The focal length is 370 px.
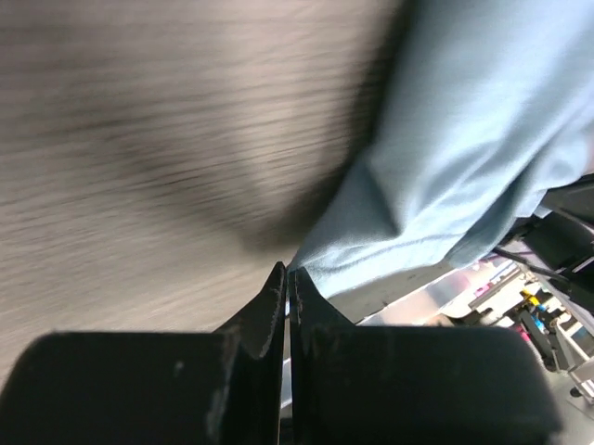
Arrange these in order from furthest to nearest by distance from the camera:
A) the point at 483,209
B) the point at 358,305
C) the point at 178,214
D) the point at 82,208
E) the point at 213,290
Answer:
the point at 358,305, the point at 483,209, the point at 213,290, the point at 178,214, the point at 82,208

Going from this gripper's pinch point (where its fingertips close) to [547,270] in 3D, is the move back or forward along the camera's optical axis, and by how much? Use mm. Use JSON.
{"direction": "forward", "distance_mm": 279}

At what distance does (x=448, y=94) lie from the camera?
0.383 ft

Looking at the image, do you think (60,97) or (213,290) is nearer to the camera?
(60,97)

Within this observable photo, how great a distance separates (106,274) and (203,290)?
0.159 ft

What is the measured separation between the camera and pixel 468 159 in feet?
0.522

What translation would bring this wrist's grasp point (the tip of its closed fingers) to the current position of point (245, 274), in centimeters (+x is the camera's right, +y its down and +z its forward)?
(-2.0, 0.4, 1.5)

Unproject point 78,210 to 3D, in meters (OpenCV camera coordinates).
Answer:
(-0.053, -0.003, 0.088)

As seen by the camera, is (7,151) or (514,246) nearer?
(7,151)

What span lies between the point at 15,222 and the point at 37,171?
0.015 metres

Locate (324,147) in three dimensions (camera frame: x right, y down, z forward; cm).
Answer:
(0.9, -2.5, 12.1)

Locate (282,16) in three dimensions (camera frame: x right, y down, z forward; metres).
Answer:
(-0.003, -0.044, 0.076)

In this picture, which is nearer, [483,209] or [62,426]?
[62,426]

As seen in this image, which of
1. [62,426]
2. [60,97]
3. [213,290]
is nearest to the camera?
[62,426]

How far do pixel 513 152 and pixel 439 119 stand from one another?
69 mm

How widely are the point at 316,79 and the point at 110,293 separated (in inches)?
3.71

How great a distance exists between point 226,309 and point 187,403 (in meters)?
0.159

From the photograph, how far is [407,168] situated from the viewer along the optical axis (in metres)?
0.139

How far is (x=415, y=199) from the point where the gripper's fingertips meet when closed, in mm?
60

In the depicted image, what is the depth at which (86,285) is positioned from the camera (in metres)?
0.111

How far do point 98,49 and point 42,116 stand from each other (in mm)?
17

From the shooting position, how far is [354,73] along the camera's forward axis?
0.331 ft

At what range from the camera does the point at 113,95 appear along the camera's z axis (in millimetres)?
71

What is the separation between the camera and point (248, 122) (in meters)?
0.095

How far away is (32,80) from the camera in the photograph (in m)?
0.061

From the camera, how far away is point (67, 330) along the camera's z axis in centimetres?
12.4

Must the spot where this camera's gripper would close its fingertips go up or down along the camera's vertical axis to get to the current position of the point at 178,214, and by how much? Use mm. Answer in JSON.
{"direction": "up", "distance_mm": 21}
